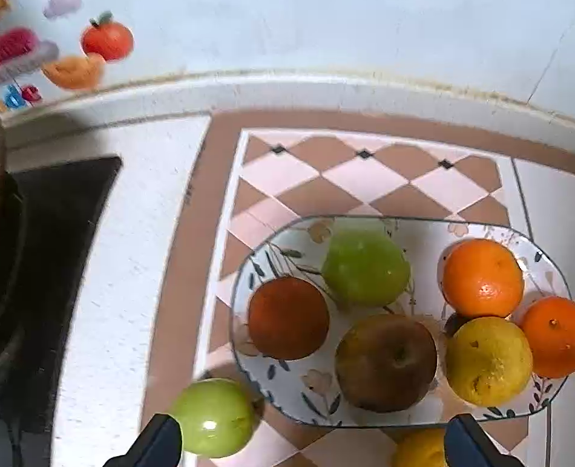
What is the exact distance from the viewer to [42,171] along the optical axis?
38.6 centimetres

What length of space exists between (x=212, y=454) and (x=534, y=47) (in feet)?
1.444

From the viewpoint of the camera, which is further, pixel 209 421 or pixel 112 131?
pixel 112 131

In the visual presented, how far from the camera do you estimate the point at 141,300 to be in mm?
293

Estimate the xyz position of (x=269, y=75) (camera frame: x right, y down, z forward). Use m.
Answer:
(-0.020, -0.166, 0.361)

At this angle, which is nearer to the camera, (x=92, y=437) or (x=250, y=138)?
(x=92, y=437)

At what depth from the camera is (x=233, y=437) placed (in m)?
0.201

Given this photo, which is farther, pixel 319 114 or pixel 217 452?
pixel 319 114

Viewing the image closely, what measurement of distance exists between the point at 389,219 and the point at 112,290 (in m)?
0.242

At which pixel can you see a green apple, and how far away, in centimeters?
(364,267), 23.4 centimeters

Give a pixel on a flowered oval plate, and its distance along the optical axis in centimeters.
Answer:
[284, 242], 28.4 centimeters

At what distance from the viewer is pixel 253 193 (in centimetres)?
33.7

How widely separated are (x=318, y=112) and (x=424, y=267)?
0.202 metres

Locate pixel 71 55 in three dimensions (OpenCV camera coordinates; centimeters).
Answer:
(-23.6, -21.2, 32.9)

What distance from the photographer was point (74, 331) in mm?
284

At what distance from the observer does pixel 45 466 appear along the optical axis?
0.221 metres

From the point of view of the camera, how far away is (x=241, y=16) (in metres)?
0.303

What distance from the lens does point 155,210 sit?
338mm

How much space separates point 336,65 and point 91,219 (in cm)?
28.5
